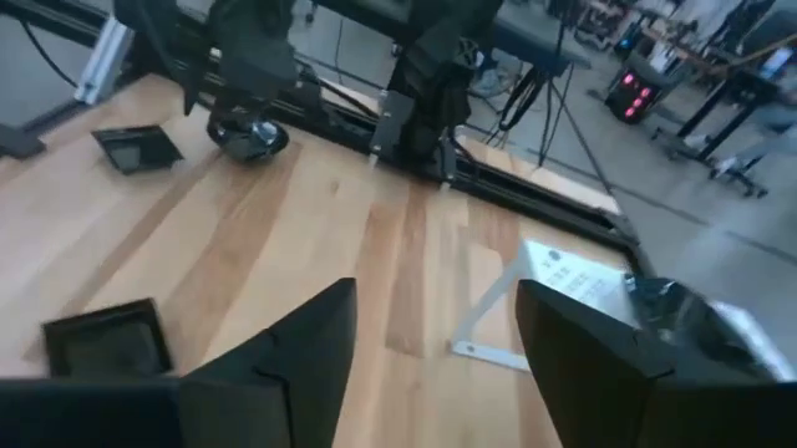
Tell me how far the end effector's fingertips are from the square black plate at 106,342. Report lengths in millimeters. 269
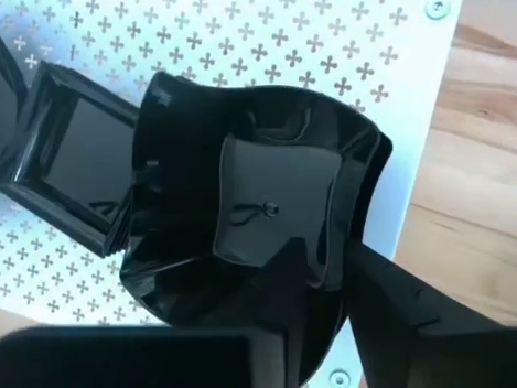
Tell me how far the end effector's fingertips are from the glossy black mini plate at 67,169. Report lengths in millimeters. 133
